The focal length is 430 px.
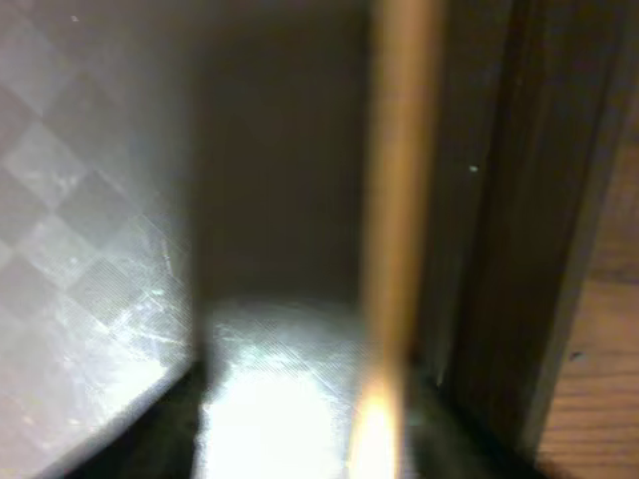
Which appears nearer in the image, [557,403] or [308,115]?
[308,115]

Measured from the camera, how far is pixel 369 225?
83 millimetres

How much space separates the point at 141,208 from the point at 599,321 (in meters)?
0.099

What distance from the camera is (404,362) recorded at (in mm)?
92

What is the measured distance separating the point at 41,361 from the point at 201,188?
2.23 inches

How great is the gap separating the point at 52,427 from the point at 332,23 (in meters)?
0.108

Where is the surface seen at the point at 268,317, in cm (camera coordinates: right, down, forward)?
(-1.1, 1.6, 8.8)

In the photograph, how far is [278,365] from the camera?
0.092m

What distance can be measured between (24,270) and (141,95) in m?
0.045

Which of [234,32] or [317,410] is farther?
[317,410]

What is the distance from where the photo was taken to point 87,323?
9.1 cm

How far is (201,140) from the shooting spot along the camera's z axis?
7.7 centimetres

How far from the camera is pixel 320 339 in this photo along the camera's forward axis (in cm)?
9.0

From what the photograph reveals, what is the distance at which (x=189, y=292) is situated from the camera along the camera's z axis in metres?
0.086

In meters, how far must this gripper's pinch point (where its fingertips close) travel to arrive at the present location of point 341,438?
0.016

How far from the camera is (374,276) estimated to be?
8.6 cm

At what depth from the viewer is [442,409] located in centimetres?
7.4

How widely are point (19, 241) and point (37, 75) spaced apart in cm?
3.3

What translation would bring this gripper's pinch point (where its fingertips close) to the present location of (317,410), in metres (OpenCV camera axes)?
(0.005, 0.004, 0.001)

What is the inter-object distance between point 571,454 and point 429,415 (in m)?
0.058

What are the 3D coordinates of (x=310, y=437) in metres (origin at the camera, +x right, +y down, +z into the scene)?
(-0.002, 0.045, 0.099)

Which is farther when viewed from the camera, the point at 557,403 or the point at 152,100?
the point at 557,403

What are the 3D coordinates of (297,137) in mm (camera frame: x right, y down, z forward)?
(-4, -18, 77)

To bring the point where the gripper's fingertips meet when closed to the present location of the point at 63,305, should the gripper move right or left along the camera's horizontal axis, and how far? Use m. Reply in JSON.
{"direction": "left", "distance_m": 0.049}
